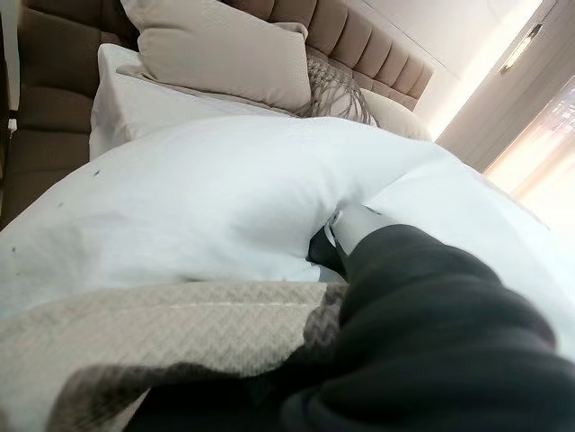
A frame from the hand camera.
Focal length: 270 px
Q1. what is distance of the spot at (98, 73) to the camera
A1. Roughly 78.8 cm.

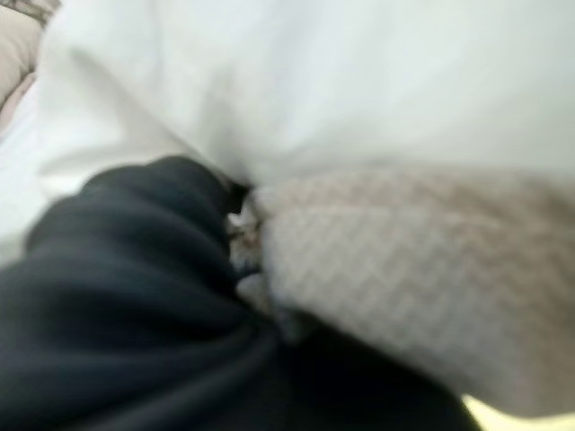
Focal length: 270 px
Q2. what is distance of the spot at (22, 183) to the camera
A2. Roughly 31.1 cm.

